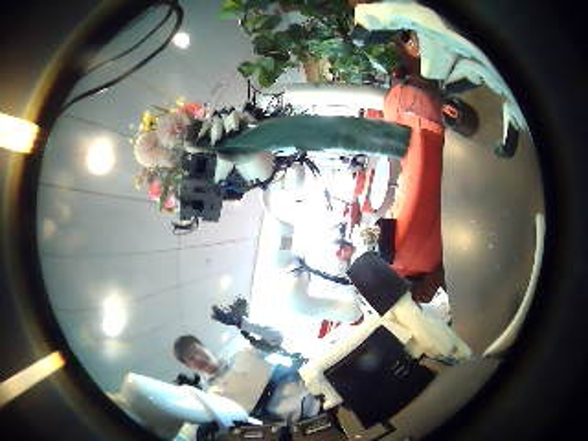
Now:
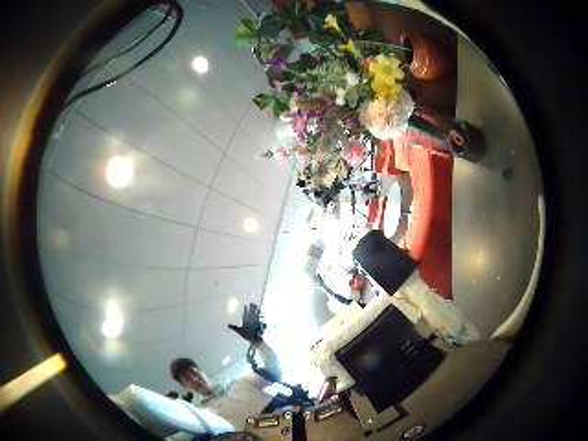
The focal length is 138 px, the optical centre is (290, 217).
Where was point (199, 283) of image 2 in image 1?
[191, 263]
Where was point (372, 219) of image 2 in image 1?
[358, 190]
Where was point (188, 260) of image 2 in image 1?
[177, 239]
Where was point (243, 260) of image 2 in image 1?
[233, 235]
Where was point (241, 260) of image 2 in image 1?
[231, 235]
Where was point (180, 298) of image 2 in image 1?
[174, 280]
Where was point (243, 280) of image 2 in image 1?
[234, 255]
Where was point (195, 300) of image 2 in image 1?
[189, 280]
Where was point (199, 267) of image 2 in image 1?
[189, 246]
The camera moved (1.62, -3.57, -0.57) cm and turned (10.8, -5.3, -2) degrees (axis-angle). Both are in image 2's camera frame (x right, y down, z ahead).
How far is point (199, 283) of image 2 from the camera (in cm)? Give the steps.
Same point in image 1: (191, 263)
Lens distortion: too large to triangulate
Depth ≈ 159.6 cm
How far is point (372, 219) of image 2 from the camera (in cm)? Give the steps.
Same point in image 1: (358, 190)
Lens distortion: too large to triangulate
Depth ≈ 343.8 cm
